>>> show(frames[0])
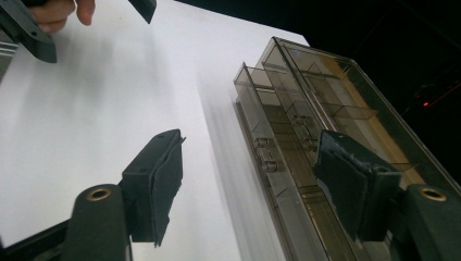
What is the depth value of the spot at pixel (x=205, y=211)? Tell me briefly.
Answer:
Somewhere near 0.217 m.
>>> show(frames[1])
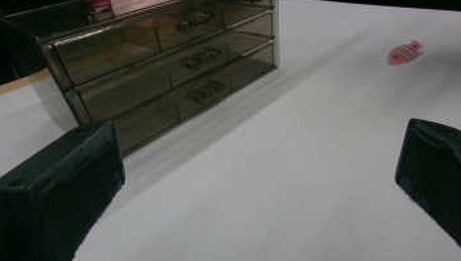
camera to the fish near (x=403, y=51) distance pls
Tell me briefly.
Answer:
Roughly 0.348 m from the viewpoint.
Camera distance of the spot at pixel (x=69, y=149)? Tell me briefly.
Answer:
The depth is 0.071 m.
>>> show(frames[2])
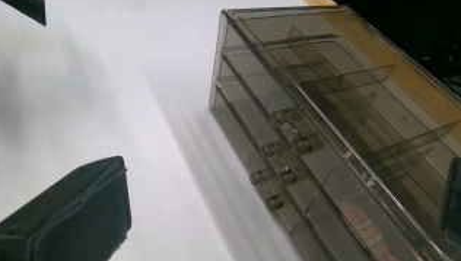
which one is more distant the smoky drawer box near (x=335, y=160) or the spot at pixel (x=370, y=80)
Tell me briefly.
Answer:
The more distant is the spot at pixel (x=370, y=80).
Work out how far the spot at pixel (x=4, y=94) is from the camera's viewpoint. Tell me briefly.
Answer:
That's 0.304 m.
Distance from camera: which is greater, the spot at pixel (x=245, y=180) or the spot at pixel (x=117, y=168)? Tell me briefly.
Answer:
The spot at pixel (x=245, y=180) is farther.
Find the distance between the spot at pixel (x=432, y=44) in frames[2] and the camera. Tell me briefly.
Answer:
I'd estimate 1.378 m.
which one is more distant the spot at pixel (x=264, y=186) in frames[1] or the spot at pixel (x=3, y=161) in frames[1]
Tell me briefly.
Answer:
The spot at pixel (x=3, y=161) in frames[1] is more distant.
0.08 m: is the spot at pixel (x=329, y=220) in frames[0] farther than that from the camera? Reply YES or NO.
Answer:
YES.
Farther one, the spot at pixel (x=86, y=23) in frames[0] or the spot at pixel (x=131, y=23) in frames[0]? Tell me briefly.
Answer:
The spot at pixel (x=131, y=23) in frames[0], I'd say.
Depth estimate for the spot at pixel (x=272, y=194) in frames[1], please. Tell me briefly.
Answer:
Looks like 0.192 m.
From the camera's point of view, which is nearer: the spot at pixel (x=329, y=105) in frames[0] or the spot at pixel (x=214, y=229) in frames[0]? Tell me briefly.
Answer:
It's the spot at pixel (x=214, y=229) in frames[0].
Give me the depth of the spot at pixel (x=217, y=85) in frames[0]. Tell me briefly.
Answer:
The spot at pixel (x=217, y=85) in frames[0] sits about 0.340 m away.
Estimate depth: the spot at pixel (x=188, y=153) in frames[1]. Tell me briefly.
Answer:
It's 0.238 m away.
